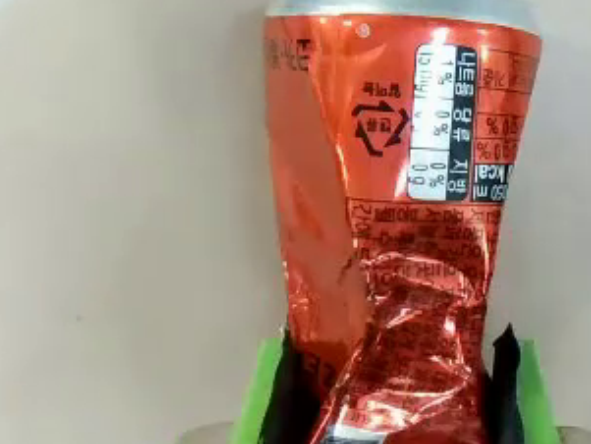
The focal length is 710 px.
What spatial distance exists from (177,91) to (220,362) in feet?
0.225

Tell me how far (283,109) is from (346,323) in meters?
0.039

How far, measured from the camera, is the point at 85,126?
0.167m

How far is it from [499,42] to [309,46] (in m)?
0.032

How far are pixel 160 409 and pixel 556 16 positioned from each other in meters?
0.140

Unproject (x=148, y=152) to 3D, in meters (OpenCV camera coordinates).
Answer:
(-0.035, -0.016, 0.167)

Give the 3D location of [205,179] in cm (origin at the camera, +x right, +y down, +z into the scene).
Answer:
(-2.1, -1.0, 16.7)

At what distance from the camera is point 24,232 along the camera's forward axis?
17.7 cm

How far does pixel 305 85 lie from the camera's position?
11.8cm

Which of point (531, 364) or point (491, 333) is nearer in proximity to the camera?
point (531, 364)

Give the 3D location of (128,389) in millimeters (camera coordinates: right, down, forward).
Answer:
(-45, 45, 185)

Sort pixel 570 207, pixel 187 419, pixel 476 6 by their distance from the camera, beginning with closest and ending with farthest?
1. pixel 476 6
2. pixel 570 207
3. pixel 187 419

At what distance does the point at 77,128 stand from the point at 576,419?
0.147 meters

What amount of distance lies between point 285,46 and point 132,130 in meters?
0.060

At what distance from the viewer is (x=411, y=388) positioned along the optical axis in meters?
0.123

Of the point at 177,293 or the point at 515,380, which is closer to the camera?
the point at 515,380

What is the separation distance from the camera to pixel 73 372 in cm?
18.6

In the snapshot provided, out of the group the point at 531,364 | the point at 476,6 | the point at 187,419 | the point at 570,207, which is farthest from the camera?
the point at 187,419

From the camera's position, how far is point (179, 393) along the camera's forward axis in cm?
18.4

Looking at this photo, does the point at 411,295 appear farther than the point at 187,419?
No

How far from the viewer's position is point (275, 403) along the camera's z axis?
12.5 cm

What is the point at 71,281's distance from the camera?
0.587 feet

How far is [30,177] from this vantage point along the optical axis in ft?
0.566
